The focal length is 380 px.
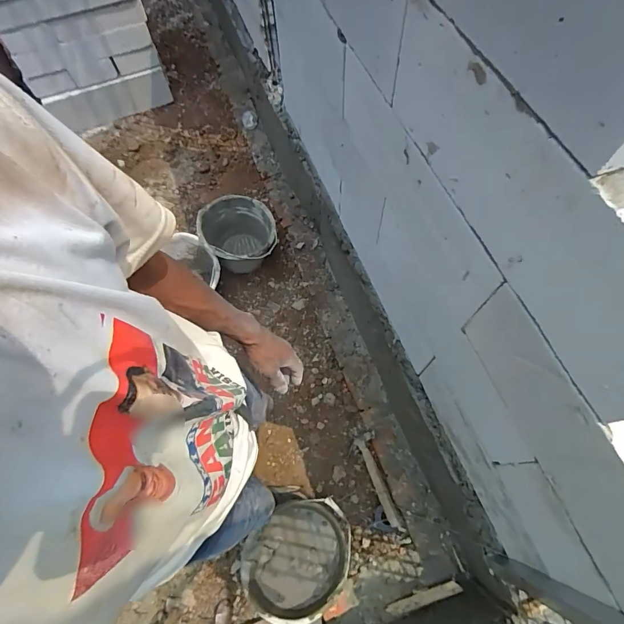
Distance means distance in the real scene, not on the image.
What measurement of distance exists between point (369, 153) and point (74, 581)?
98.0cm

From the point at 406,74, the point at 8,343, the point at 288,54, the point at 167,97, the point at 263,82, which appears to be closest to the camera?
the point at 8,343

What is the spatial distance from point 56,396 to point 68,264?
7.5cm

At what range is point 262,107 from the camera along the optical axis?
6.590ft

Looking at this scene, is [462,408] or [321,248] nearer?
[462,408]

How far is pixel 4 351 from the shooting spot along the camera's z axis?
0.603 ft

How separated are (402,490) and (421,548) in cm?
17.8

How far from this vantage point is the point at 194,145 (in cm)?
213.8

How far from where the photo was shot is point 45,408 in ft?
0.680

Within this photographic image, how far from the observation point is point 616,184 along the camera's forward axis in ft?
1.201

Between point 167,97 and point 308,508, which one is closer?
point 308,508

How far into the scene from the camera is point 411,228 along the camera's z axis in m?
0.884

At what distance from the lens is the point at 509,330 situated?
590 mm

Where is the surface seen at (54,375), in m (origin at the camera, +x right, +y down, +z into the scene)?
(-0.140, 0.034, 0.209)

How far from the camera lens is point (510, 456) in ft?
2.438

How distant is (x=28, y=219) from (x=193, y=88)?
8.795 ft

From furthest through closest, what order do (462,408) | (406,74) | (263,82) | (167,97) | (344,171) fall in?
(167,97) > (263,82) > (344,171) > (462,408) > (406,74)

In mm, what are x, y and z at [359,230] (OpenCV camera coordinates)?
(151, -260, 1231)

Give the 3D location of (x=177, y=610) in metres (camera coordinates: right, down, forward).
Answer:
(-0.428, 0.947, 1.220)

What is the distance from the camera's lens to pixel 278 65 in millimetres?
1646

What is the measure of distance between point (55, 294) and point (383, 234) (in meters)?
0.930

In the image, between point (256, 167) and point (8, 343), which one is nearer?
point (8, 343)

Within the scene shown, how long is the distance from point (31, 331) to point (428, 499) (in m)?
1.348
